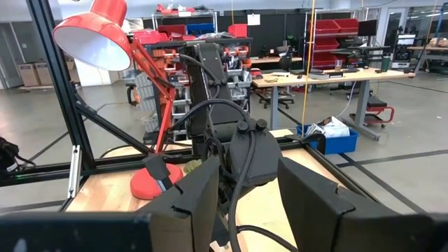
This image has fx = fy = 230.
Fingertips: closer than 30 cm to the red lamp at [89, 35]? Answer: no
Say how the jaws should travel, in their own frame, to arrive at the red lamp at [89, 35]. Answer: 23.7 cm to the left, 6.8 cm up, 30.9 cm forward
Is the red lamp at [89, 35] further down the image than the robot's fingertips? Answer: no
